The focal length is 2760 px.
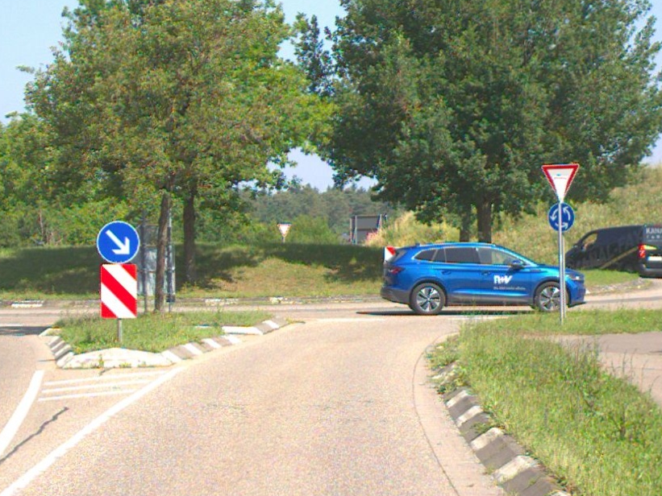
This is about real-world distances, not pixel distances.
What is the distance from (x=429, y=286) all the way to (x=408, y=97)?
9084 millimetres

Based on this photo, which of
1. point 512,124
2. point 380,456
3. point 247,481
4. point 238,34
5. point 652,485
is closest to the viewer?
point 652,485

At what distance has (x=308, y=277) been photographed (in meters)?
69.9

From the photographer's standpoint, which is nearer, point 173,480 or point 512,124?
point 173,480

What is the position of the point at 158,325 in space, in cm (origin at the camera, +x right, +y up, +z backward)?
(-286, -128, -4579)

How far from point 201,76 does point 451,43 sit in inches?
801

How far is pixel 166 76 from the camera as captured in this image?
52.2 m

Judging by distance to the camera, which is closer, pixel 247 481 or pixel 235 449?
pixel 247 481

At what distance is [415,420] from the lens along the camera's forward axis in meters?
25.3

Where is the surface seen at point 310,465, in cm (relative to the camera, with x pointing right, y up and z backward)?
(-15, -155, -1972)

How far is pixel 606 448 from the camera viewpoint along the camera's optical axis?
1919 cm

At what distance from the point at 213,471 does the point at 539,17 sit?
51.6m

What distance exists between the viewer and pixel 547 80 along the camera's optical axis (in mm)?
68884

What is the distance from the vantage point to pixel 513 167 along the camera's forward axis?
68.9m

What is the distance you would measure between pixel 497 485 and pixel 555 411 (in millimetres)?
4494

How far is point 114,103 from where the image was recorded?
51739 mm

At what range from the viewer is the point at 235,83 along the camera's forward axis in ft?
178

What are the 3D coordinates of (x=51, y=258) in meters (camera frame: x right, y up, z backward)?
(-7.43, -0.26, -73.38)

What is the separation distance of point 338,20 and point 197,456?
176 ft

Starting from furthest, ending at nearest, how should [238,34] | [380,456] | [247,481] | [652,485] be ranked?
[238,34], [380,456], [247,481], [652,485]

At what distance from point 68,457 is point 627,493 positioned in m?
6.06

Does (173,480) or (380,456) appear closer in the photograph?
(173,480)

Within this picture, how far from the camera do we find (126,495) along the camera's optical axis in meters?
17.4
